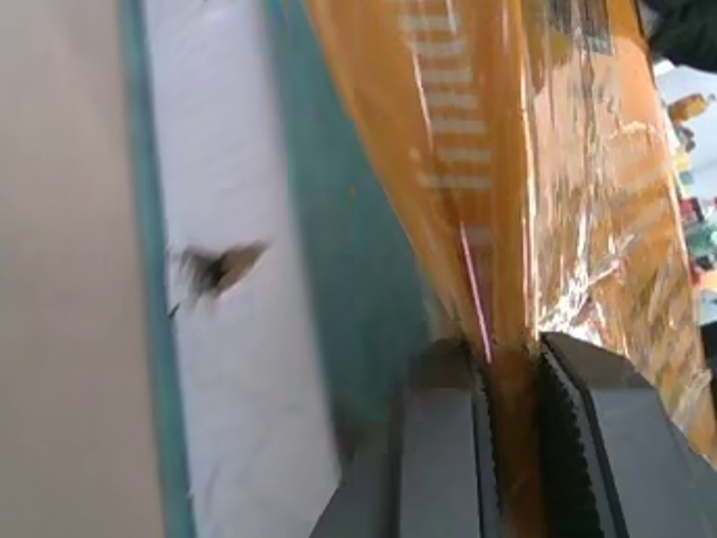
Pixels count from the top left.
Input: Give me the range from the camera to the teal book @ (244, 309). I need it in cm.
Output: 14.5 centimeters.
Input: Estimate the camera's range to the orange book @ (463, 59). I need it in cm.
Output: 8.9 centimeters.
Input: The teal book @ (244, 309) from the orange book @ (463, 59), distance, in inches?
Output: 2.8 inches.
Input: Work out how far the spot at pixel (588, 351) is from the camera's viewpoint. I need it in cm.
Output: 8.5 centimeters.
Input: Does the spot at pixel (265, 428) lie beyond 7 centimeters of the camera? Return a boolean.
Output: True
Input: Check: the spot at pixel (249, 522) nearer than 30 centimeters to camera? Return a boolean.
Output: True
